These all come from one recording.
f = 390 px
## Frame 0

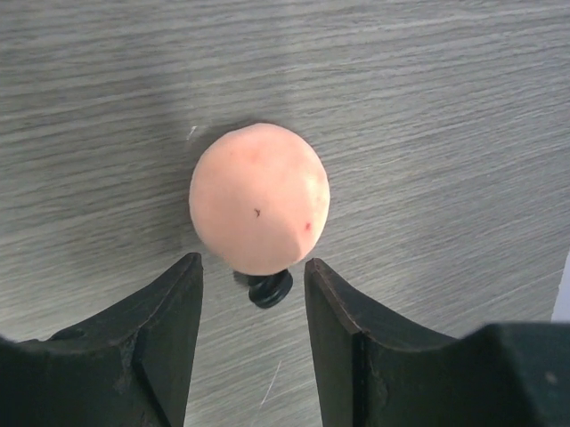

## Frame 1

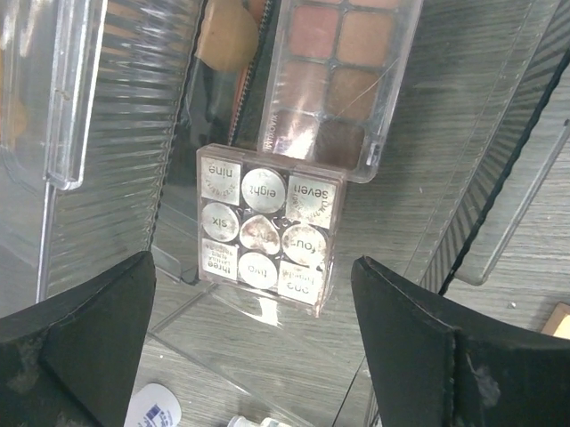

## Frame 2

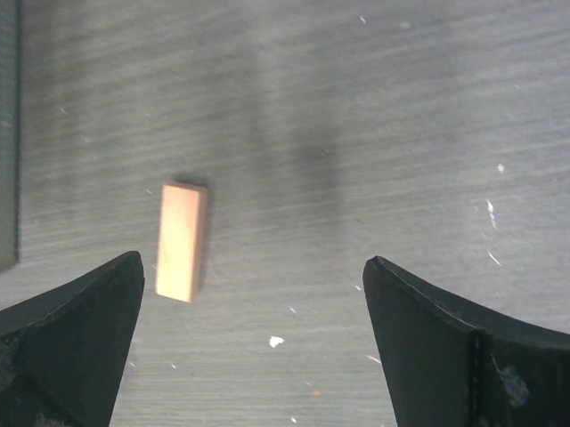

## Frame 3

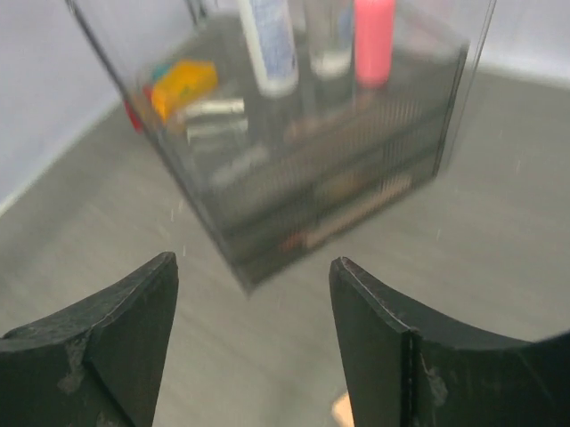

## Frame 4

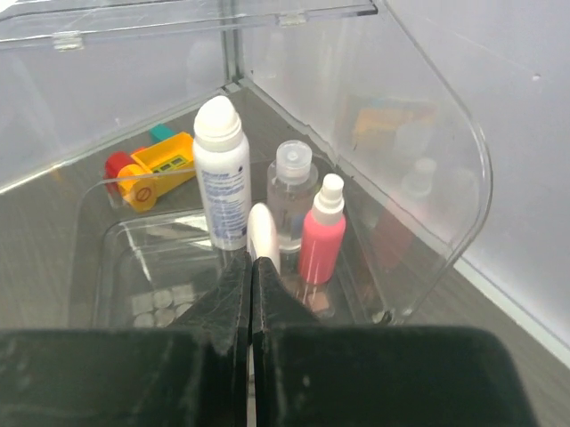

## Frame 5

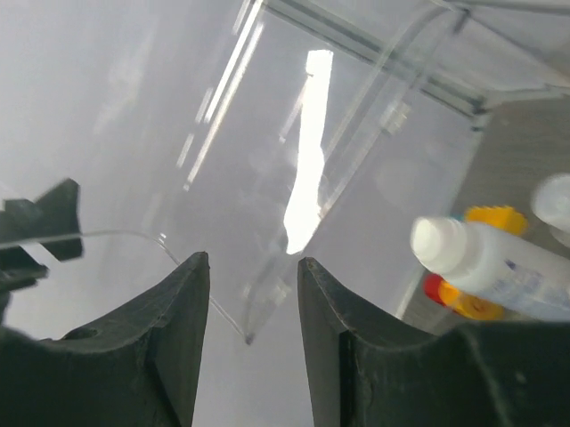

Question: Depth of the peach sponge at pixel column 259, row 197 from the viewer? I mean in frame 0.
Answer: Around 15.0 centimetres.

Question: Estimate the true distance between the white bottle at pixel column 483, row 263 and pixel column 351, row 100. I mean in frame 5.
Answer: I get 45.9 centimetres.

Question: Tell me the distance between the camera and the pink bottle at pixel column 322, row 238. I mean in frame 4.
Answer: Its depth is about 29.7 centimetres.

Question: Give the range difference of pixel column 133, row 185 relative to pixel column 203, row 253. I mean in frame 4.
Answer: 8.2 centimetres more distance.

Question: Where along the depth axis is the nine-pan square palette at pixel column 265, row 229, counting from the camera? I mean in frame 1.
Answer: It's roughly 16.7 centimetres from the lens.

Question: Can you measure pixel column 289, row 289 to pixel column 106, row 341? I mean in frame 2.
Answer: I'd say 14.9 centimetres.

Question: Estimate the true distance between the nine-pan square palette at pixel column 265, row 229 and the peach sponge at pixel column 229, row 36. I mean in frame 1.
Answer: Straight line: 9.2 centimetres.

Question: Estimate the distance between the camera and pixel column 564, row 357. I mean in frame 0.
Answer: I'd estimate 3.4 centimetres.

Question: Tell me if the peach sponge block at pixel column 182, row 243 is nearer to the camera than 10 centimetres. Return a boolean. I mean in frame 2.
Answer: False

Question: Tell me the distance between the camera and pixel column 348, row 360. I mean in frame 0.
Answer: Around 7.5 centimetres.

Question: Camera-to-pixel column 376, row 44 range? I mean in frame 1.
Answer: Somewhere near 15.5 centimetres.

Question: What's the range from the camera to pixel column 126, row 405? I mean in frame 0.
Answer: Pixel column 126, row 405 sits about 6.1 centimetres away.

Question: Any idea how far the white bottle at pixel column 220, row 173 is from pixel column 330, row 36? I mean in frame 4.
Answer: My estimate is 34.1 centimetres.

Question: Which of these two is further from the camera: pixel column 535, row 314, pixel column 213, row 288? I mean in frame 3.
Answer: I'd go with pixel column 213, row 288.

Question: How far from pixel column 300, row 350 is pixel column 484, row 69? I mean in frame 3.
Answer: Somewhere around 42.9 centimetres.

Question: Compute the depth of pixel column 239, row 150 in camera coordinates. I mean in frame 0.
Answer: The camera is 14.2 centimetres from pixel column 239, row 150.

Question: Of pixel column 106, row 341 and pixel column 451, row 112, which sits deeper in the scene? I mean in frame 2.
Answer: Pixel column 451, row 112 is farther.

